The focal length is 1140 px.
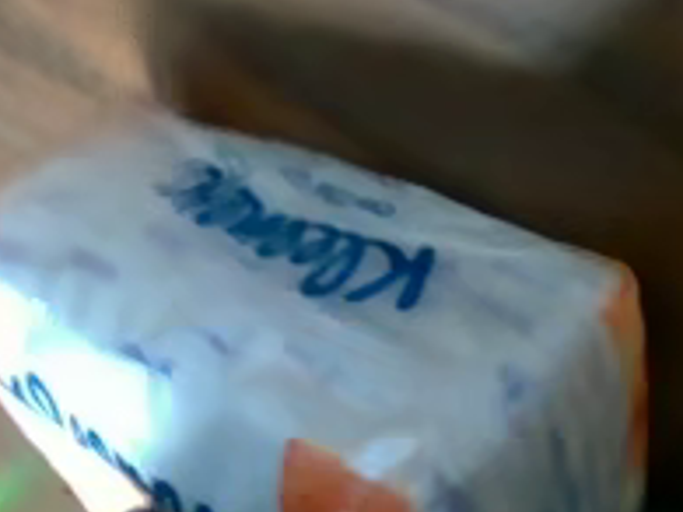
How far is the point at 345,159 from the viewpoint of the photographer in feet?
0.303

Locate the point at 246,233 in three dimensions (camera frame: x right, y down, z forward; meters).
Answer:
(-0.007, -0.002, 0.090)

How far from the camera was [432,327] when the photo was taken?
0.079 m

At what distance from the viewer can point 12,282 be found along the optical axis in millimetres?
94

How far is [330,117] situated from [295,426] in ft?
0.085

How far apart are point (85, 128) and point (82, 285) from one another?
0.102 ft

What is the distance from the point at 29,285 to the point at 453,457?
1.57 inches

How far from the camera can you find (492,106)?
0.077 m

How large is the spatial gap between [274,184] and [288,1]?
1.6 centimetres

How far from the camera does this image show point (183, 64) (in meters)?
0.098

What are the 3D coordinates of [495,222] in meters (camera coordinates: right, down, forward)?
(0.011, -0.003, 0.083)

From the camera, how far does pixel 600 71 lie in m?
0.069

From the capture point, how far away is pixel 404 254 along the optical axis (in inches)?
3.31

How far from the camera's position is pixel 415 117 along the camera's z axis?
8.3cm

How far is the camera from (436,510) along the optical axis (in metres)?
0.071

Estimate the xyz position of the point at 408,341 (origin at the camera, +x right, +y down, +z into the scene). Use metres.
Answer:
(0.005, 0.006, 0.079)

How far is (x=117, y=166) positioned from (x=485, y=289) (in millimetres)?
37
